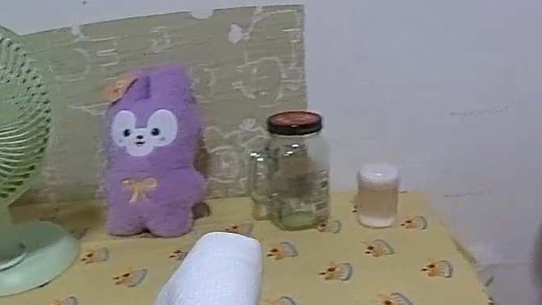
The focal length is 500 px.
> Which half of the photo could be discarded by mistake without losing the purple plush bunny, left or right?
Right.
> To protect a centred gripper from the purple plush bunny, on which side should a bumper pad go, right or left?
Left.
